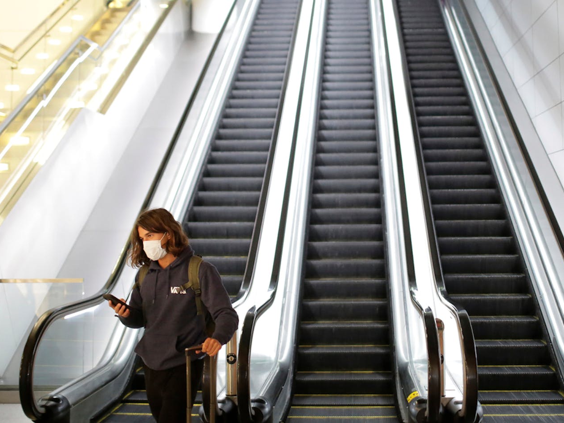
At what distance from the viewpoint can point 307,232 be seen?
20.4ft

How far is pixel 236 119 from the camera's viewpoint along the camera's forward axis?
27.4 feet

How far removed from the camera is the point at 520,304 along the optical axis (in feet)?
16.3

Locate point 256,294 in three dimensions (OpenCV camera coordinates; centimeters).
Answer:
(-21, 68, 460)

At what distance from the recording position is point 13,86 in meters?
5.89

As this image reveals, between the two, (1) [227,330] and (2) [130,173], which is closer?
(1) [227,330]

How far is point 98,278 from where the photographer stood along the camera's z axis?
225 inches

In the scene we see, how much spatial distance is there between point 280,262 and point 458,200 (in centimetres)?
273

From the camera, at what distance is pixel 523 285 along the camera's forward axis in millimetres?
5192

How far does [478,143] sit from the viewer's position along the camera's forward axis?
24.0 ft

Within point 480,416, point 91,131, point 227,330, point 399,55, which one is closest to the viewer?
point 227,330

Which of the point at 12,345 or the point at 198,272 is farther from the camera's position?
the point at 12,345

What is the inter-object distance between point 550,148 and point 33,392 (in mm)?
5370

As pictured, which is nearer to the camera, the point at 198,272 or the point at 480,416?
the point at 198,272

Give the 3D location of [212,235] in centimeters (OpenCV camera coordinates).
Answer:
(-78, 27, 629)

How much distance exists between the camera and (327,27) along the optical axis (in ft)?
37.0

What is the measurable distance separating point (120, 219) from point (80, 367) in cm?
259

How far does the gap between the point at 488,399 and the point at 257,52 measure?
25.7ft

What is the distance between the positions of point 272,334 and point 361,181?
3.20m

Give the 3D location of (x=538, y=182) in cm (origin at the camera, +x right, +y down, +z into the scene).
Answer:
(228, -26, 497)

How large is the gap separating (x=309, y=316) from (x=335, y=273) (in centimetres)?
65

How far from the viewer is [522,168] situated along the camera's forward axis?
5692 mm

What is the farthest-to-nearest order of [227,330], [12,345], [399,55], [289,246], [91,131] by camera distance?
1. [399,55]
2. [91,131]
3. [289,246]
4. [12,345]
5. [227,330]
